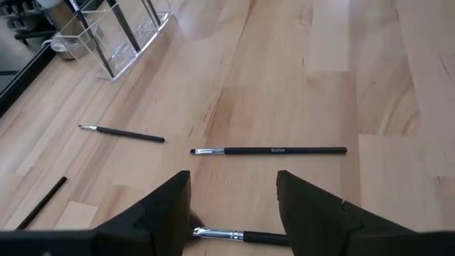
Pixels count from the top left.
quick check: gripper to the left of the handle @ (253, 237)?
(A) Yes
(B) No
(A)
Horizontally, is the gripper to the left or right of the silver ferrule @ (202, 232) in the frame?
(A) left
(B) right
(B)
Would the fingertips go beyond being level with the handle if the gripper moved 3.7 centimeters the way it points?
(A) Yes
(B) No
(B)
For the gripper to move toward the silver ferrule, is the correct image-space direction up or down?
(A) down
(B) up
(A)
